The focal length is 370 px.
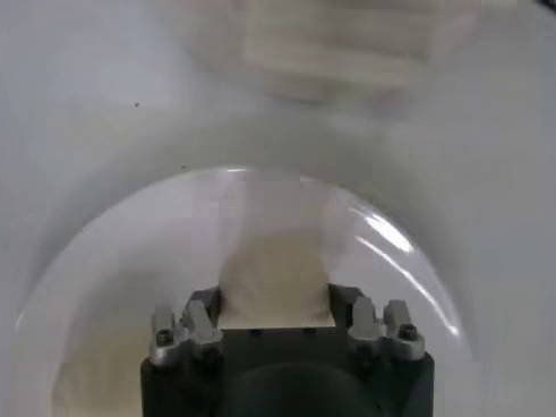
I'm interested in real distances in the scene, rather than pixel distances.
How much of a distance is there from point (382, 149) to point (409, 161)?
24mm

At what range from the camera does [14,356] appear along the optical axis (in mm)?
231

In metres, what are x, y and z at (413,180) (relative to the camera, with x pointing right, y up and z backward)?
(0.106, 0.022, -0.296)

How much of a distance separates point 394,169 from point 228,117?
0.445 ft

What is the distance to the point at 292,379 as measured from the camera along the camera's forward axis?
12.9cm

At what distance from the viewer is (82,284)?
9.59 inches

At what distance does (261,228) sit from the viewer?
267mm

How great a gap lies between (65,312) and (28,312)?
2.1 centimetres

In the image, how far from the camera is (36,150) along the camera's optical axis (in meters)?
0.27

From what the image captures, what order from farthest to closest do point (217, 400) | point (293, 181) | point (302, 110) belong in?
1. point (302, 110)
2. point (293, 181)
3. point (217, 400)

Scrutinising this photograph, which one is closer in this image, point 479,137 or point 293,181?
point 293,181

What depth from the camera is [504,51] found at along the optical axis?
0.32 m

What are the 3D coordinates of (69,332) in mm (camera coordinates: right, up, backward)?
(-141, -83, -244)

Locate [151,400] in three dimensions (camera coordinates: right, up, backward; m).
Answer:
(-0.046, -0.069, -0.131)

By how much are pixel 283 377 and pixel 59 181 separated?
0.749 ft

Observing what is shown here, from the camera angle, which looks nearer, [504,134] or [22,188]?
[22,188]

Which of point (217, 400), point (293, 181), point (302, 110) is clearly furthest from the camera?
point (302, 110)

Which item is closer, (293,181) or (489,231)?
(293,181)

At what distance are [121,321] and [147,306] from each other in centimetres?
2.0

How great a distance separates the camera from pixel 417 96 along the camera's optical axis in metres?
0.30

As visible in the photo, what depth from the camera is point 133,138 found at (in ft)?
0.91

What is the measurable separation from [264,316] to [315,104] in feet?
0.55

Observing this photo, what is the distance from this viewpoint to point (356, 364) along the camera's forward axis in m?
0.14
